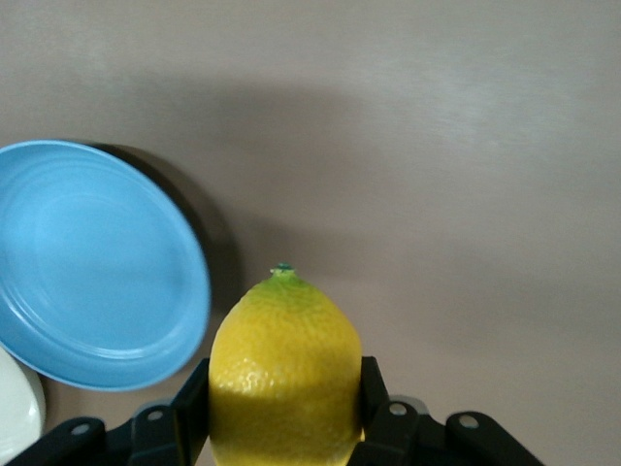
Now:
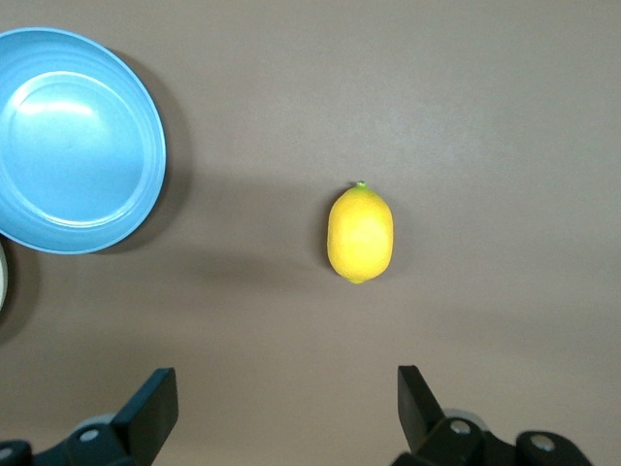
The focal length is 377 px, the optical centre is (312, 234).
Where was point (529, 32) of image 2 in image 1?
out of view
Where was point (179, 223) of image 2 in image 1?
hidden
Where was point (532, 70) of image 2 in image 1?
out of view
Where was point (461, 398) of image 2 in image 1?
out of view
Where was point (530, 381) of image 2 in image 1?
out of view
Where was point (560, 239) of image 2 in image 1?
out of view
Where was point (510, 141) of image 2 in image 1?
out of view
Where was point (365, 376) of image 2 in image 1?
out of view
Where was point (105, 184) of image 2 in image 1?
[141, 304]
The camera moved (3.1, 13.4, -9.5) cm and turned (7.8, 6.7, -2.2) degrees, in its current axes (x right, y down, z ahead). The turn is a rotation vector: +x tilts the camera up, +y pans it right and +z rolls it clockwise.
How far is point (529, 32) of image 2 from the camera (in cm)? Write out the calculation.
In image 1: out of view, so can't triangulate
Depth by eye ≈ 34.1 cm
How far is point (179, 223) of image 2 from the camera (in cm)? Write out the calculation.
In image 1: hidden, so can't triangulate
Depth by eye ≈ 37.4 cm
